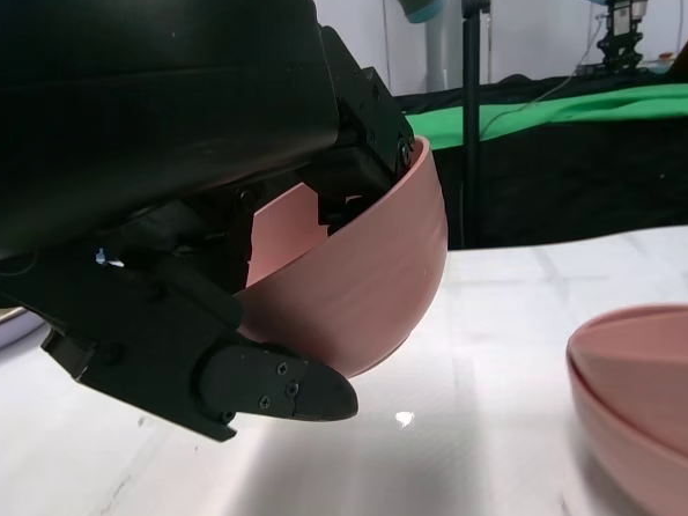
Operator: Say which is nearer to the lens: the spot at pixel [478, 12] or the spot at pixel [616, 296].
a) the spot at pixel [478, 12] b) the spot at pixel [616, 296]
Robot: b
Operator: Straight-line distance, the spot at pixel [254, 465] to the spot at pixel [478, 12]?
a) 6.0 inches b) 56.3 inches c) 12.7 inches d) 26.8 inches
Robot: d
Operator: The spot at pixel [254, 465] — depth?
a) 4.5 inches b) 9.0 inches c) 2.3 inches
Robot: b
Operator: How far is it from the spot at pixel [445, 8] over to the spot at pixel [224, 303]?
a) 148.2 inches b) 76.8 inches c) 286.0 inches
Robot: b
